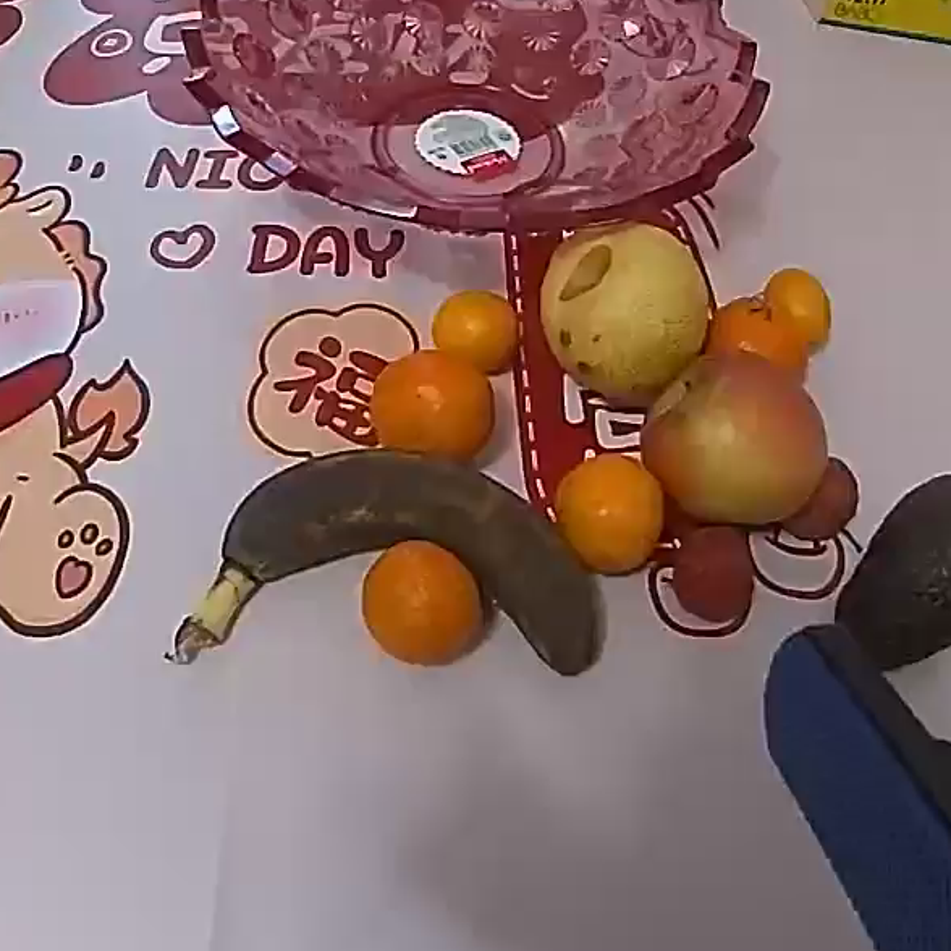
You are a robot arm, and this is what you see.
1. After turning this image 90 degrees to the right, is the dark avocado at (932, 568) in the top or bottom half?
bottom
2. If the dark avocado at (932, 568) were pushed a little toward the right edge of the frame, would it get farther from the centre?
yes
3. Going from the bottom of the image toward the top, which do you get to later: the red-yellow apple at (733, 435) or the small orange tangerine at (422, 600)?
the red-yellow apple
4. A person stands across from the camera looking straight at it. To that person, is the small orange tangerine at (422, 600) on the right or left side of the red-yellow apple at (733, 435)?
right
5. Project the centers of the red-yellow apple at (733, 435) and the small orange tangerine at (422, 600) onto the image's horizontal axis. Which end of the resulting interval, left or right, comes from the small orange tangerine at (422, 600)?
left
